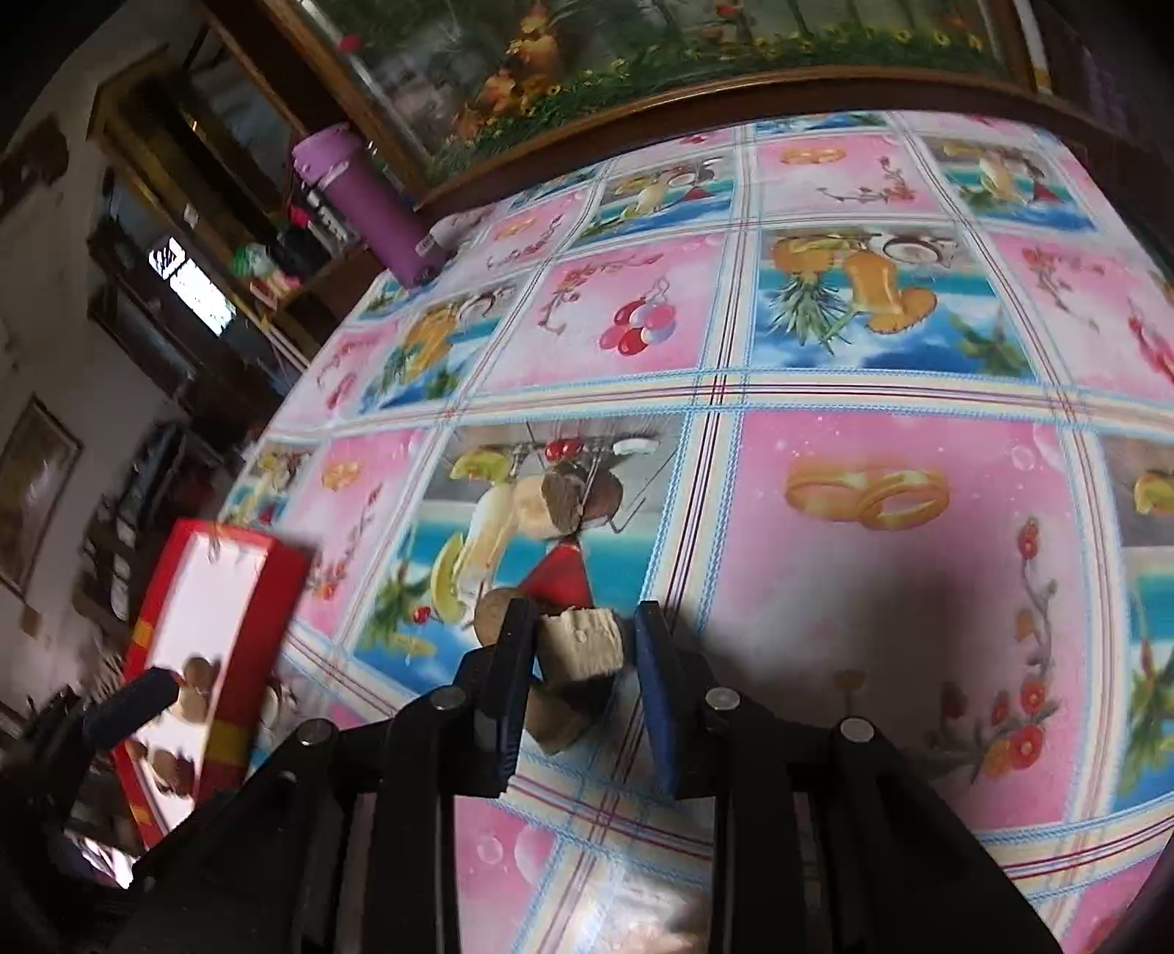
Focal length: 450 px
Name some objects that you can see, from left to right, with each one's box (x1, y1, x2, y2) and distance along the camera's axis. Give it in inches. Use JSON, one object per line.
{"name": "purple thermos bottle", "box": [292, 123, 448, 288], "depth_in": 11.7}
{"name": "brown nut", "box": [473, 586, 525, 647], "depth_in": 5.4}
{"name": "brown nut", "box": [583, 470, 624, 523], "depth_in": 6.2}

